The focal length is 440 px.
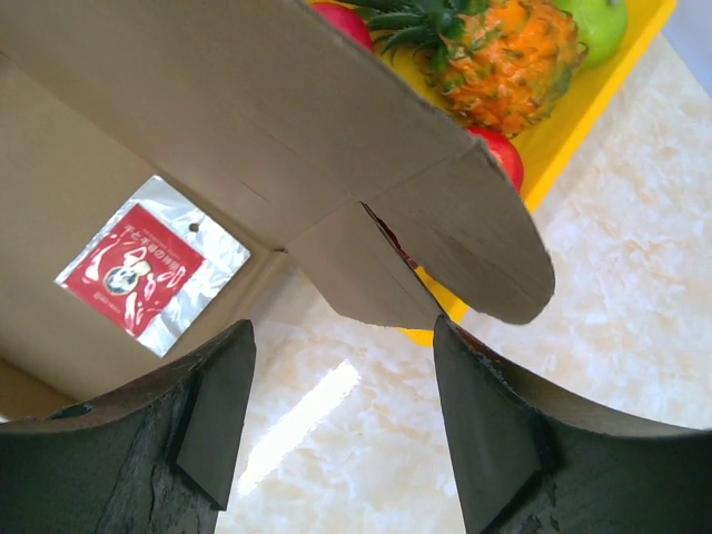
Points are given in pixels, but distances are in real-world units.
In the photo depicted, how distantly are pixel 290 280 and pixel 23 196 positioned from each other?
0.209 metres

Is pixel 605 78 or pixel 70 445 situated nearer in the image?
pixel 70 445

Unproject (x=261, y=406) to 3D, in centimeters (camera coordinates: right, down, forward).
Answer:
(-7.6, 11.0, 35.1)

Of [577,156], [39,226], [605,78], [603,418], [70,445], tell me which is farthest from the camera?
[577,156]

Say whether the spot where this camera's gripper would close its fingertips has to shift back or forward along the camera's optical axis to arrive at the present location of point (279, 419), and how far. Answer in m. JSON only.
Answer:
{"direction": "forward", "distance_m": 0.204}

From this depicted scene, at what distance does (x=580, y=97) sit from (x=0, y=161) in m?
0.460

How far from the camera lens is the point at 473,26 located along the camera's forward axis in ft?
0.979

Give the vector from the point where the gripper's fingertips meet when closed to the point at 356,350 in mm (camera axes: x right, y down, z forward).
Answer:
(4, 47, 217)

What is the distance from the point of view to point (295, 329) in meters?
0.358

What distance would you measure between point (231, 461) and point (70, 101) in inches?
12.54

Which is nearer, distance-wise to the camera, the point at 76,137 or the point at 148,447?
the point at 148,447

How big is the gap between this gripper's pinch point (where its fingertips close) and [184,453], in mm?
73

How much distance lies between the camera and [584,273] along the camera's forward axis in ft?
1.340

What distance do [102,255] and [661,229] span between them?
506 mm

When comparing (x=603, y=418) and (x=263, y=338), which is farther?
(x=263, y=338)

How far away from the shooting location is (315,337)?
361 millimetres

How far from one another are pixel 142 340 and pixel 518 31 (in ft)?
1.157

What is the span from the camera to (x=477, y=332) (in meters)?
0.387

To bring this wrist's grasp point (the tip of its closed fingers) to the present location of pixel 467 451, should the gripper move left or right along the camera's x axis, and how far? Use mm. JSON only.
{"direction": "right", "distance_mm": 32}

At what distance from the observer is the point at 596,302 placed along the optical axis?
0.410 metres

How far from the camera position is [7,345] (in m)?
0.317

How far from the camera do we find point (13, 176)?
0.323m

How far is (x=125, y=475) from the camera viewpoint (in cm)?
6.2

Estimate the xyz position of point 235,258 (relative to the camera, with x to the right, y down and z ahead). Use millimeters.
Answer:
(-97, -10, 351)

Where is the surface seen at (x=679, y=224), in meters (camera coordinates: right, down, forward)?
(0.323, -0.046, 0.430)

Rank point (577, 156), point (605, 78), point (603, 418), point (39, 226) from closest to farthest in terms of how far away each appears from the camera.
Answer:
point (603, 418)
point (39, 226)
point (605, 78)
point (577, 156)

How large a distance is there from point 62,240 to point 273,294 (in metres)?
0.162
